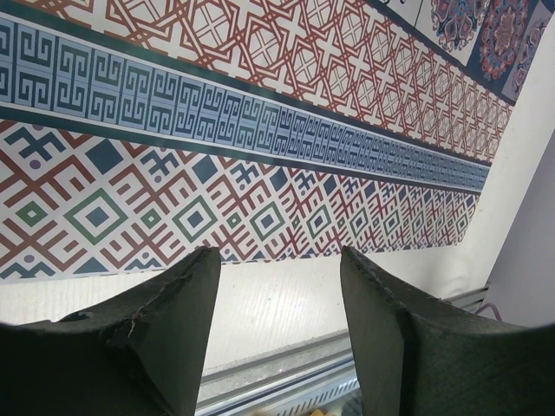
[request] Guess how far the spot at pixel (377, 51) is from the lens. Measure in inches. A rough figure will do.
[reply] 11
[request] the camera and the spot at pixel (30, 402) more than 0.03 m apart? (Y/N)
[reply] Y
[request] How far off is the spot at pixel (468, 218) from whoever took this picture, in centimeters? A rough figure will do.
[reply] 53
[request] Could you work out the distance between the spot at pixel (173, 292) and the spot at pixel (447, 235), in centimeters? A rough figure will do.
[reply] 50
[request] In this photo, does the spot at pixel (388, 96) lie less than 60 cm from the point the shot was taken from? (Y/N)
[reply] Y
